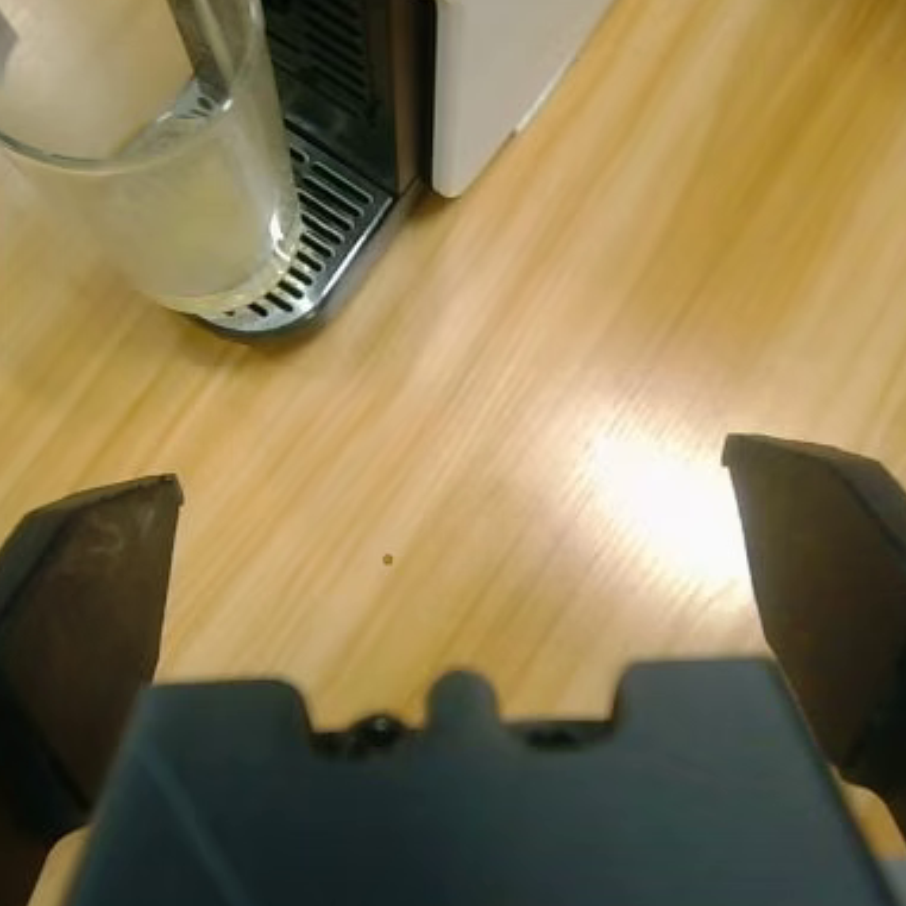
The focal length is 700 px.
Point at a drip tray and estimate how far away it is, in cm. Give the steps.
Pixel: (353, 217)
Endpoints: (275, 330), (349, 168)
Apparent span = sqrt((349 - 275)^2 + (330 - 168)^2) = 178 px
Real span: about 6.4 cm
Distance = focal length * real span / apparent span = 700 * 6.4 / 178 = 25.2 cm
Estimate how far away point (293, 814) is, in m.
0.048
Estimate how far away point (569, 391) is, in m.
0.268
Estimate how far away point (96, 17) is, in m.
0.194
